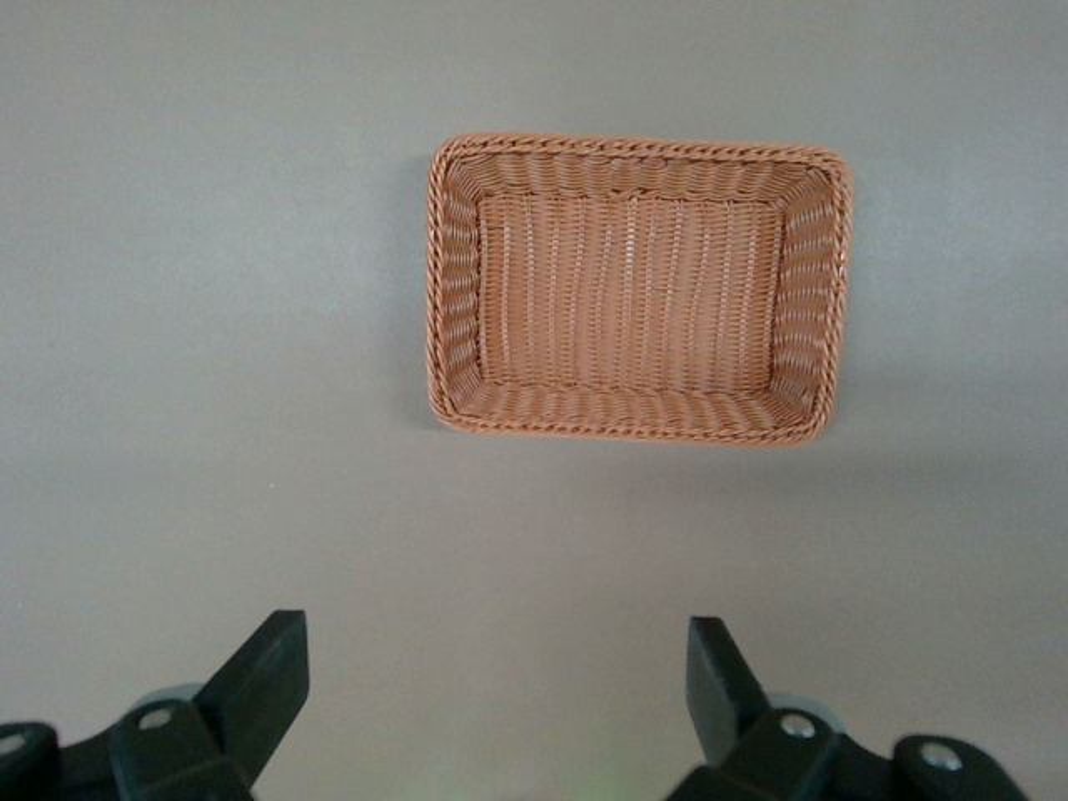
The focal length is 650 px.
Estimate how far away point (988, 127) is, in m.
0.57
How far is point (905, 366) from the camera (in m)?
0.60
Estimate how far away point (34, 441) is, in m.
0.63
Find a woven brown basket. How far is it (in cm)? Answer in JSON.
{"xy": [628, 287], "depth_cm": 59.2}
